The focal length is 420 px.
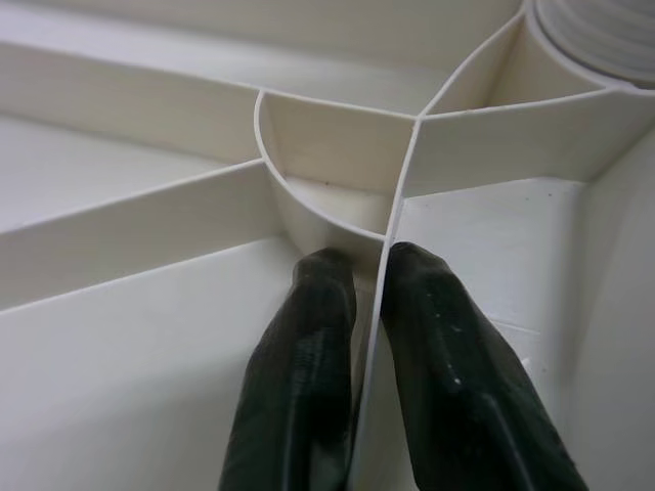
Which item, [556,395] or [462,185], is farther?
[462,185]

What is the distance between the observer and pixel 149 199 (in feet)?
0.338

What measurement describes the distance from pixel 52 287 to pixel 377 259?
0.317ft

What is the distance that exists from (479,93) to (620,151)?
0.040 meters

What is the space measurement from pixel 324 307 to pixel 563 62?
0.289ft

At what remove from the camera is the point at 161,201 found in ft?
0.339

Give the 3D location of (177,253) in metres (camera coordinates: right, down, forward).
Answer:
(-0.044, 0.002, 0.118)

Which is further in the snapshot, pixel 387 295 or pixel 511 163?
pixel 511 163

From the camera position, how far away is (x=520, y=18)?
0.110 meters

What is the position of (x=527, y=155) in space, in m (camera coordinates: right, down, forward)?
(0.052, -0.024, 0.111)

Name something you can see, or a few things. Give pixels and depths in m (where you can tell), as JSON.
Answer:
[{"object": "curved socket wall", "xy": [317, 153], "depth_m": 0.116}, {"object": "thin white rib", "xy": [394, 204]}]

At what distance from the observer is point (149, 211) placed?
10.5cm

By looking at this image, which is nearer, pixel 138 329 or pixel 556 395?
pixel 556 395

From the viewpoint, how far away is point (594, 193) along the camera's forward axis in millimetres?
113

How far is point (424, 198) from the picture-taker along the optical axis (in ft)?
0.393

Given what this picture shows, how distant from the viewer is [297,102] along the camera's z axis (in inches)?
4.11

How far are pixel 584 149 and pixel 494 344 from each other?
7.3cm

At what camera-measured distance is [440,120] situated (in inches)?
3.82
